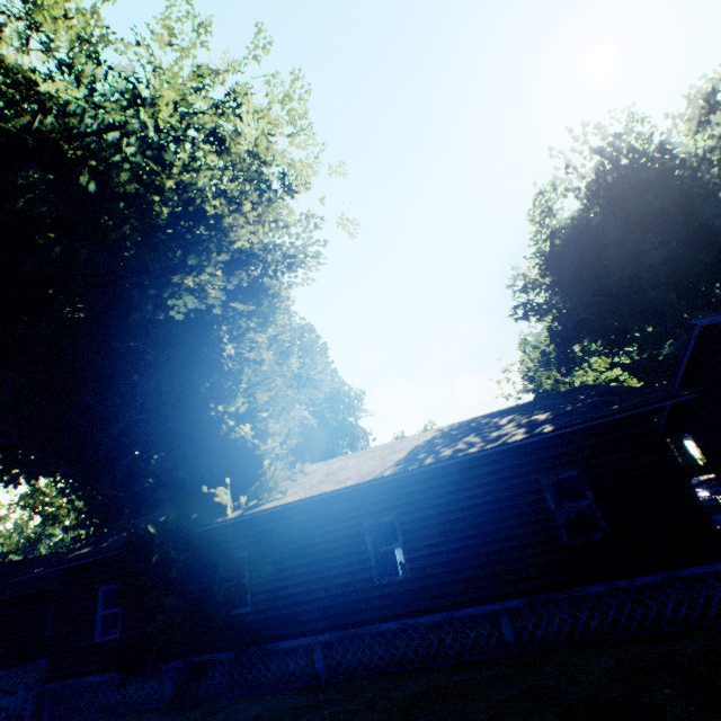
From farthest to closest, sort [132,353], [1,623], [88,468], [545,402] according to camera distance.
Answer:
[1,623], [132,353], [545,402], [88,468]

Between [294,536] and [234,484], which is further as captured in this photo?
[234,484]

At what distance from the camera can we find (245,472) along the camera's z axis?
12.8 metres

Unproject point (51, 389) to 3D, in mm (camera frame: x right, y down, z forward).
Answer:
(-8819, 819, 10281)

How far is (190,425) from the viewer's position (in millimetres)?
12672

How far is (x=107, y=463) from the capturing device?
12023 millimetres

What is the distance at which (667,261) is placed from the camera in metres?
23.4

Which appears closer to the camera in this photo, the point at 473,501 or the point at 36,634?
the point at 473,501

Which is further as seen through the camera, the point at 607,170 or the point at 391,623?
the point at 607,170

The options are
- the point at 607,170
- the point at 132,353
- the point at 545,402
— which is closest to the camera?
the point at 545,402

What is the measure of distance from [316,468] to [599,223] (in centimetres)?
2582

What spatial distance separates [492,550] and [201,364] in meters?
10.8

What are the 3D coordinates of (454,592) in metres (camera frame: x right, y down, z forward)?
(2.40, 5.92, 9.21)

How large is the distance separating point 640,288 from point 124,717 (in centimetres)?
3006

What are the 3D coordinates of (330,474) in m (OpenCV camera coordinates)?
(-1.03, 3.95, 12.45)

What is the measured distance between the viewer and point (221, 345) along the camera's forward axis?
40.5 ft

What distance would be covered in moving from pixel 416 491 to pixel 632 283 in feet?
69.3

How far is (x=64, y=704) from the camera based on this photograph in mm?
11648

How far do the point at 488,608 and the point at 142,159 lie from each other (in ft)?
45.5

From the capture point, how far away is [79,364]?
39.5 ft

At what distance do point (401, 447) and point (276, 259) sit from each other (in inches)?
397

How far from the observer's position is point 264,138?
1340 centimetres

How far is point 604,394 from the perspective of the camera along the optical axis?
35.9ft
